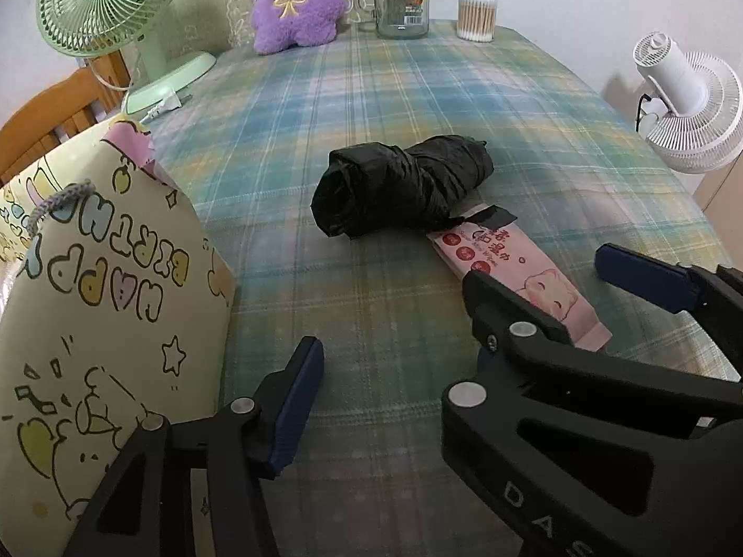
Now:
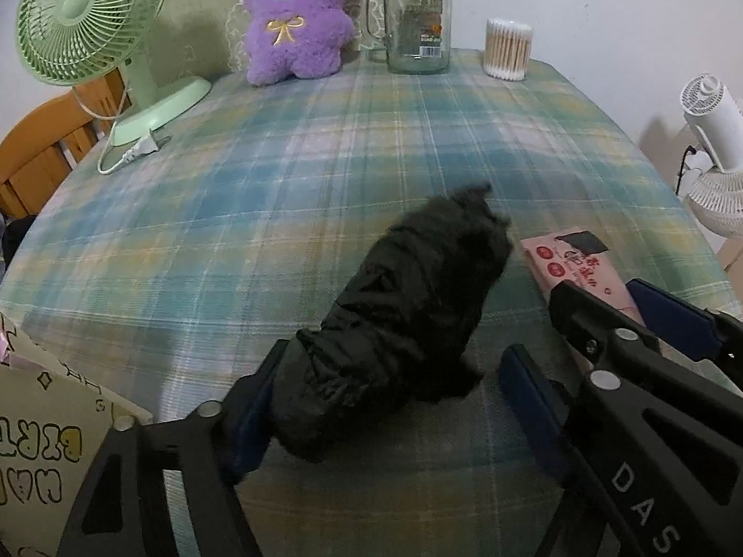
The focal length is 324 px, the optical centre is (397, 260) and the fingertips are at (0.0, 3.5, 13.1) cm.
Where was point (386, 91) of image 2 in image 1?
[380, 51]
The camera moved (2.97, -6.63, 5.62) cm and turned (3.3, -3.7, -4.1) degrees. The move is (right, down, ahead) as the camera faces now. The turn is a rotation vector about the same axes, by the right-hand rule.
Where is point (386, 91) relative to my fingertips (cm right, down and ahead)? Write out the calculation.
Same point in image 1: (380, 51)
Lens distortion: significant, but it mostly cancels in the depth
Without the rotation = (380, 51) rotated by (-3.3, 3.7, 4.1) degrees = (415, 77)
Parallax in x = 415 − 386 = 29 px
Pixels from centre = 415 − 397 = 18 px
Depth = (focal length × move right − pixels from centre × move ahead) ÷ parallax = (324 × 2.97 − 18 × 5.62) ÷ 29 = (962.28 − 101.16) ÷ 29 = 861.12 ÷ 29 = 29.7 cm
Right of the camera ≈ -1.1 cm
Down from the camera ≈ -17.2 cm
Offset = (right, down, depth) − fingertips = (-1.1, -17.2, 29.7) − (0.0, 3.5, 13.1) = (-1.1, -20.7, 16.6) cm
Between the fingers? no
